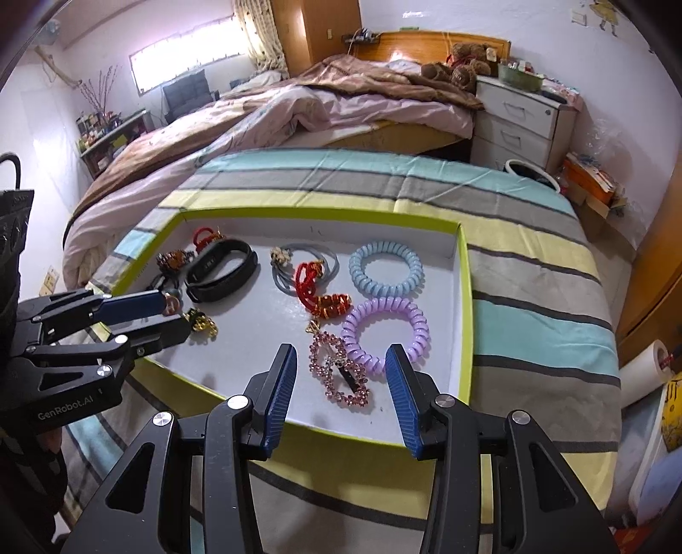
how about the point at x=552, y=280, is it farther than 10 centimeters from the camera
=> yes
